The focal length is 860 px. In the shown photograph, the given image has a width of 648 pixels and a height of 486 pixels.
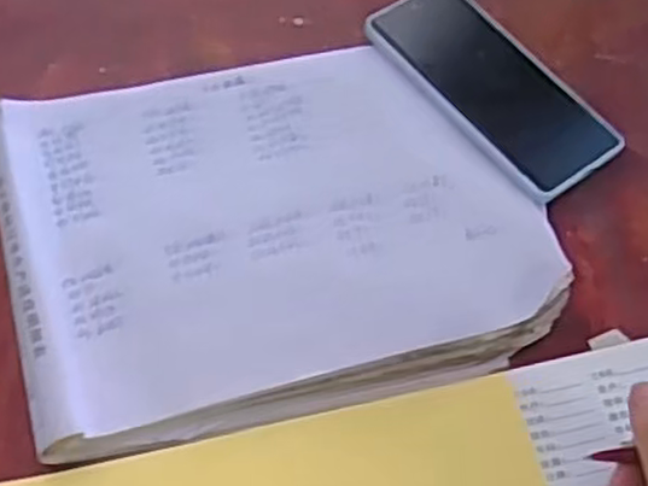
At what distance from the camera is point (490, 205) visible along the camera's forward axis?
0.506 meters

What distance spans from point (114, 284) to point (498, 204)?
0.224 metres

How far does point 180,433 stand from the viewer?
1.455 feet

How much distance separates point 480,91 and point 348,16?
10.4cm

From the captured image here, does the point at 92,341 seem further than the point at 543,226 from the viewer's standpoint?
No

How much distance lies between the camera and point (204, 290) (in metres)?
0.468

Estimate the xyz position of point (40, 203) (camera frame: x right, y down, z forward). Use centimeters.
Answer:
(-16.1, -2.3, 47.5)

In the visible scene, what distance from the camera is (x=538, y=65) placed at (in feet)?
1.847

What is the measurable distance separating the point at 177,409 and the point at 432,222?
0.179 m

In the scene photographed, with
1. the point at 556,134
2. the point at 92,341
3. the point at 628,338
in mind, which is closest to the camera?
the point at 92,341

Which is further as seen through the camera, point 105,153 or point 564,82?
point 564,82

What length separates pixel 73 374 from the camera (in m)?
0.432

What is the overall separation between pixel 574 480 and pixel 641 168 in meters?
0.209

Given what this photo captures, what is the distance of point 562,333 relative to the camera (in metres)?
0.493

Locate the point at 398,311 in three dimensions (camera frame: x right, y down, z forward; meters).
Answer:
(0.040, 0.038, 0.475)

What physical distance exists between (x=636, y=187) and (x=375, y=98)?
169mm

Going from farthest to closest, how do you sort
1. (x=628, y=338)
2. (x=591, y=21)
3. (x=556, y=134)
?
(x=591, y=21), (x=556, y=134), (x=628, y=338)

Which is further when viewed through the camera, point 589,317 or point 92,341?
point 589,317

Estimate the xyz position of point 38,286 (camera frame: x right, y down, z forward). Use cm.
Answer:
(-15.4, 2.3, 45.0)

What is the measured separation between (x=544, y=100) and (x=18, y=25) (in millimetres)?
345

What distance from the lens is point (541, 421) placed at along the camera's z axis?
463 millimetres

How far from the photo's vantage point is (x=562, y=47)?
23.28 inches

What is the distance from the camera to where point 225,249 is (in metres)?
0.479
